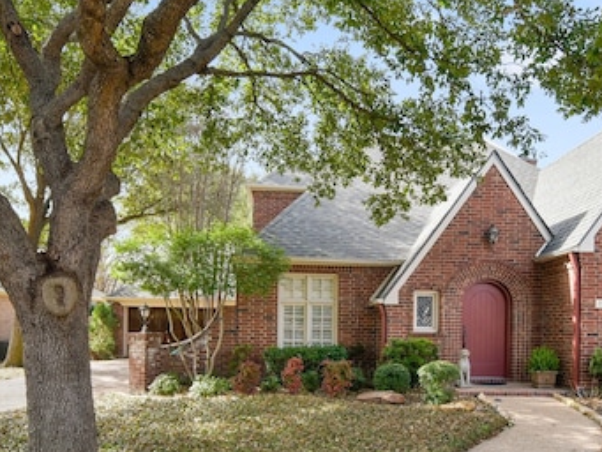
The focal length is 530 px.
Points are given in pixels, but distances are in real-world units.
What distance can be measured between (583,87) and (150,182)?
17.9m

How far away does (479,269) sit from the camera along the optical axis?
39.2 feet

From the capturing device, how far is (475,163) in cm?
895

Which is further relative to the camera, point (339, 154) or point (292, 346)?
point (292, 346)

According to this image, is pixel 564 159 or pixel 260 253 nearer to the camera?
pixel 260 253

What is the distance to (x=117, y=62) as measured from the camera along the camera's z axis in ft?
17.8

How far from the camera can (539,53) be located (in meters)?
6.09

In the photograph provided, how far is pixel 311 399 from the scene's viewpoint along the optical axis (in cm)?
998

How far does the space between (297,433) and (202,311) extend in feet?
26.8

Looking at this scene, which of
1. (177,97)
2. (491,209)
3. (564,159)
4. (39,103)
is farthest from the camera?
(564,159)

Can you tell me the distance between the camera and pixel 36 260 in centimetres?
557

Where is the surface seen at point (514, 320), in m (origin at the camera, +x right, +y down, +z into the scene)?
(5.06, 2.24, 11.99)

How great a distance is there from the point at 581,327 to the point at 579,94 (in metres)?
6.68

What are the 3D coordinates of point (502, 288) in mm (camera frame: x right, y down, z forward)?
(4818, 1506, 12210)

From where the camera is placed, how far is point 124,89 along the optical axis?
5.61m

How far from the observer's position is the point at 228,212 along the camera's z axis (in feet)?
86.3

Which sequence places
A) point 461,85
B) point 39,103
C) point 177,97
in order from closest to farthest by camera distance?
point 39,103
point 461,85
point 177,97

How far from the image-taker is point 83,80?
599 centimetres

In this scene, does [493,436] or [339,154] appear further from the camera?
[339,154]

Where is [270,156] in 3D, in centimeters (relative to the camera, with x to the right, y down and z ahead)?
(-53, -129, 1053)

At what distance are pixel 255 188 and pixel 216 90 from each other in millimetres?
6553

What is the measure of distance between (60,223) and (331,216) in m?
9.55

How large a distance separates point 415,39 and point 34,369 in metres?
6.28
